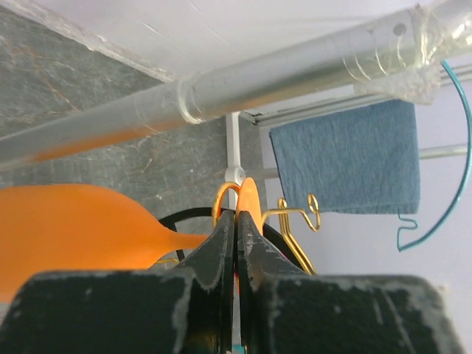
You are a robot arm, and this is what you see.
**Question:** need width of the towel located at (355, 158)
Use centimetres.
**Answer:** 23.2 centimetres

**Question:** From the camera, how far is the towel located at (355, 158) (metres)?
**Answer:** 0.494 metres

